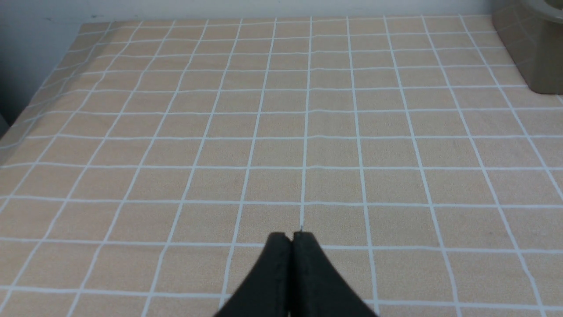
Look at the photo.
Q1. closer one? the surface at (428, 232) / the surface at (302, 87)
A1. the surface at (428, 232)

